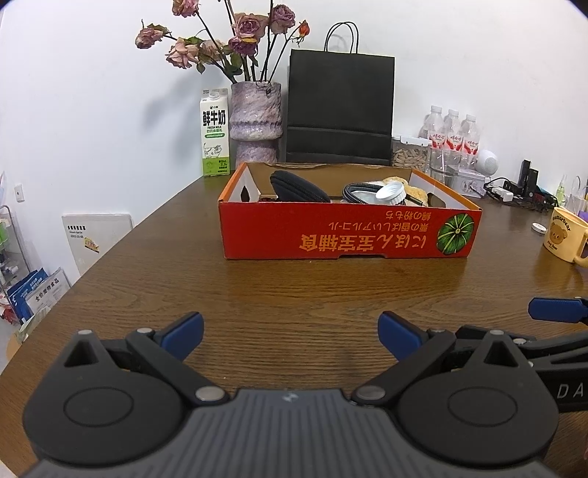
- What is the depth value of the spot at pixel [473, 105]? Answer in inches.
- 24.4 in
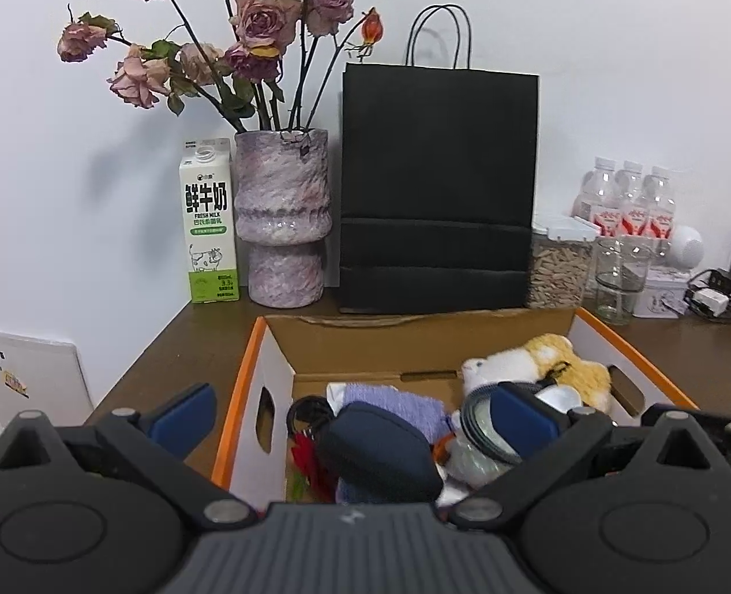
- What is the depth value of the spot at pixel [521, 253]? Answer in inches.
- 21.7 in
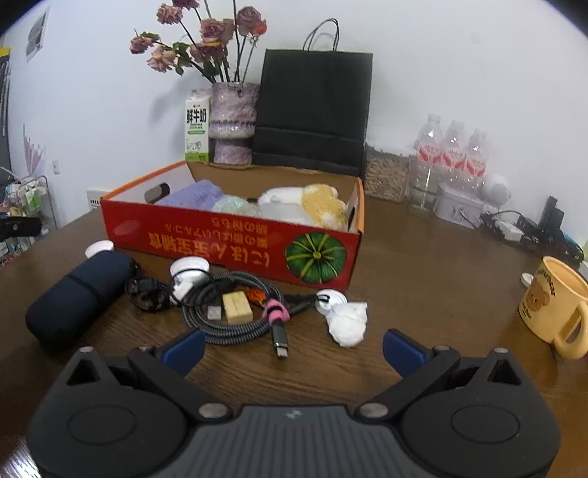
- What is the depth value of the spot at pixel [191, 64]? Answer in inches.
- 19.8 in
